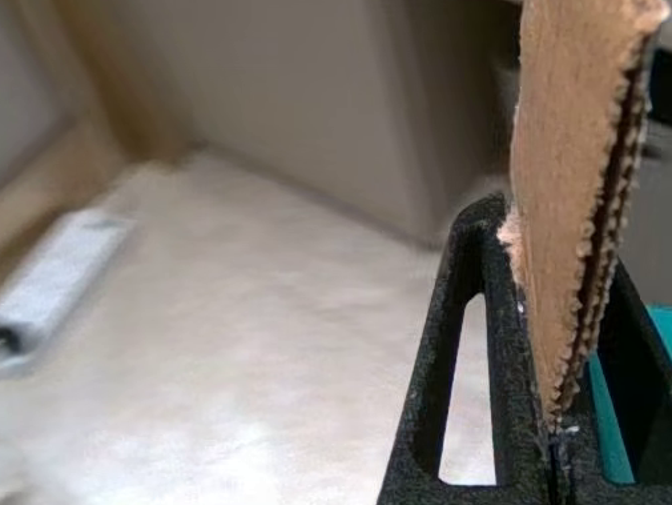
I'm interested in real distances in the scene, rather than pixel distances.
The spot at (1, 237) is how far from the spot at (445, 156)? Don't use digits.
Fifty-eight centimetres.
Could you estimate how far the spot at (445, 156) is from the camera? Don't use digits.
Ninety centimetres.
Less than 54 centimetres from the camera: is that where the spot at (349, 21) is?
No.
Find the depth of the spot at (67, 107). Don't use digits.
One hundred thirteen centimetres.
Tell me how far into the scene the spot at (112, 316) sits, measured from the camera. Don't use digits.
One hundred eleven centimetres.
